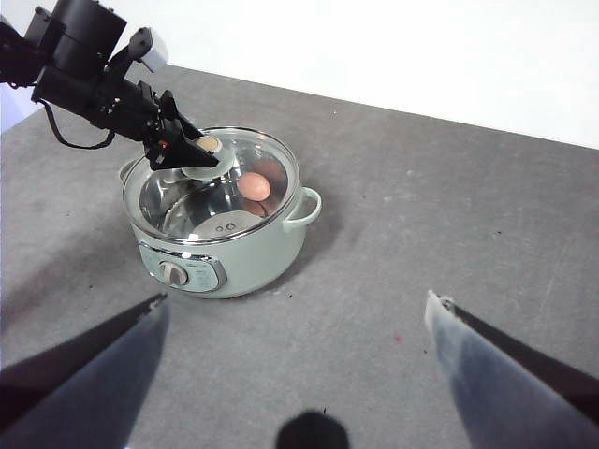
Q: Give me the signed offset of the lid from the camera along each of the axes x right, y down, z forward, in meters.
A: (-0.201, -0.028, 0.661)
Q: Estimate the camera-relative 3D coordinates of the egg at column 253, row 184. Units: meters. Axes: x right, y down, z forward.
A: (-0.084, -0.060, 0.657)
Q: Could you estimate the x, y, z coordinates of the knob relative to the camera? I'd like them in meters, and the axes are x right, y down, z forward.
A: (-0.169, 0.066, 0.535)
